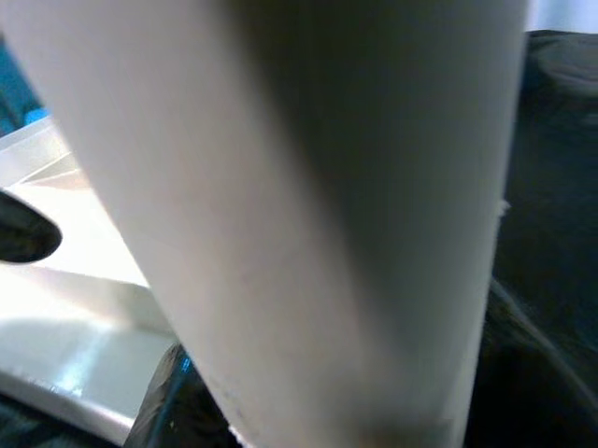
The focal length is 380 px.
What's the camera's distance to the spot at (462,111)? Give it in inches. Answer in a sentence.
It's 1.9 in away.
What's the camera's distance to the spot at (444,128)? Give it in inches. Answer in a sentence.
It's 1.9 in away.
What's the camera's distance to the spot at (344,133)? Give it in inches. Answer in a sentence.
It's 1.8 in away.
